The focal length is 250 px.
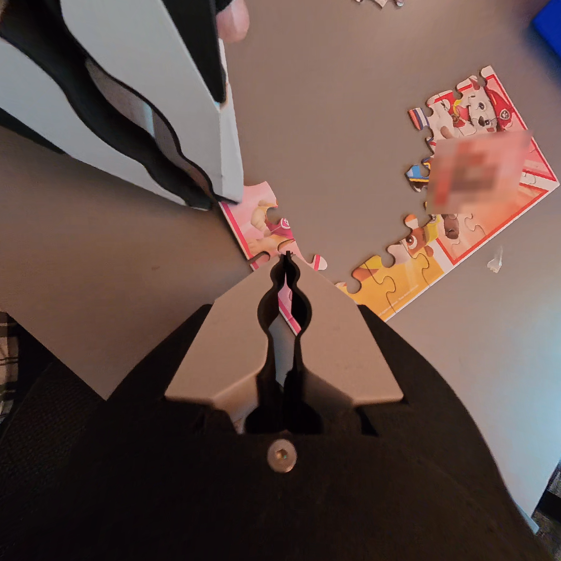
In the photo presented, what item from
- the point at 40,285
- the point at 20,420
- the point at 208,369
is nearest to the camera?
the point at 208,369

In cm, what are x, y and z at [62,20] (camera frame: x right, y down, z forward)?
(-5.3, -6.3, 6.2)

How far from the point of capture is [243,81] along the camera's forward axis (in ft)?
0.541

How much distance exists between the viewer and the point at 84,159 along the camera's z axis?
0.336ft

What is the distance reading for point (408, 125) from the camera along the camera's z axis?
18.8cm

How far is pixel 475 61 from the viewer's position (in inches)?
8.21

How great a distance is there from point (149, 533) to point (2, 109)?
0.124m

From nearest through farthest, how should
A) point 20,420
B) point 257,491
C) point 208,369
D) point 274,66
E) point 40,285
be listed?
1. point 257,491
2. point 208,369
3. point 40,285
4. point 274,66
5. point 20,420

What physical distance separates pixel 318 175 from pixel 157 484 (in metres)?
0.170

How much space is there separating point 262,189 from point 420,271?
0.401 ft

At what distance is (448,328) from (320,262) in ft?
0.343

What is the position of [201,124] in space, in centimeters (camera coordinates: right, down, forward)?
(-2.8, -5.5, 9.0)

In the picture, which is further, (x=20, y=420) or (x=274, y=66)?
(x=20, y=420)

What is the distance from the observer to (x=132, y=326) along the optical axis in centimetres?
13.7

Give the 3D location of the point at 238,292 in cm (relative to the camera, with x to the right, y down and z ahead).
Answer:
(-1.7, 0.5, 10.1)

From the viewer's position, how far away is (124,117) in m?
0.104

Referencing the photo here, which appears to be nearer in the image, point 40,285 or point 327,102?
point 40,285

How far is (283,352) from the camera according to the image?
0.151 metres

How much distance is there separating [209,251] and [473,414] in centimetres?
20.8

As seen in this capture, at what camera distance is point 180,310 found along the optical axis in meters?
0.142

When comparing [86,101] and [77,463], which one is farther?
[86,101]

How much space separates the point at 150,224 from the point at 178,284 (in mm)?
38

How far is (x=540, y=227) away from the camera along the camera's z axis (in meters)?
0.203
